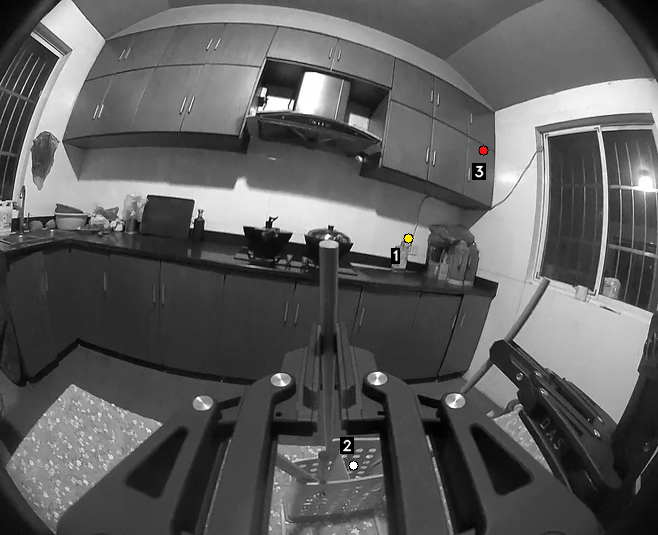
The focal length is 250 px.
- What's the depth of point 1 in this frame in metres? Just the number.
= 2.09
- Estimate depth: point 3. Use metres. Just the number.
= 1.71
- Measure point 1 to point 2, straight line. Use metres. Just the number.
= 2.02
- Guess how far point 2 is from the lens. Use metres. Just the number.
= 0.26
